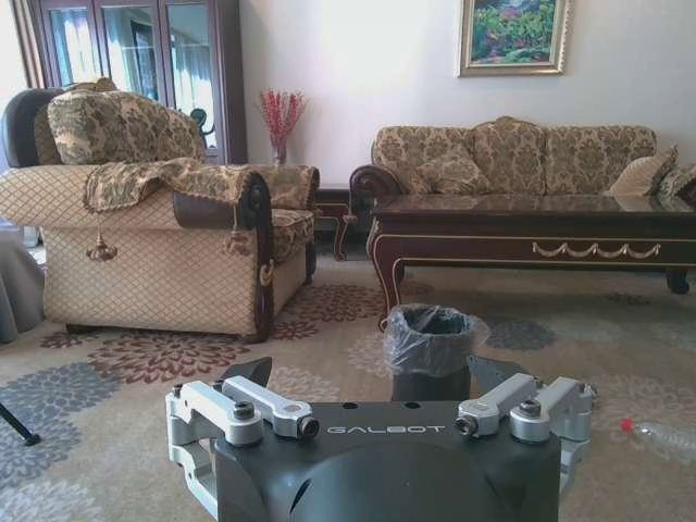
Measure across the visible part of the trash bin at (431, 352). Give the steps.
Actual size ~ 22.1 cm
Edges: (385, 352), (470, 352)
Apparent size = 470 - 385 = 85 px
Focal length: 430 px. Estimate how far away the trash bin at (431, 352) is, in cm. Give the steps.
Distance from the camera = focal length * actual size / apparent size = 430 * 22.1 / 85 = 111.8 cm
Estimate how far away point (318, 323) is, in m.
1.885
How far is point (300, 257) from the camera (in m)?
2.236
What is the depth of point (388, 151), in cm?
331.8
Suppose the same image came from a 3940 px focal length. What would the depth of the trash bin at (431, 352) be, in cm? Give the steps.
Distance from the camera = focal length * actual size / apparent size = 3940 * 22.1 / 85 = 1024.4 cm
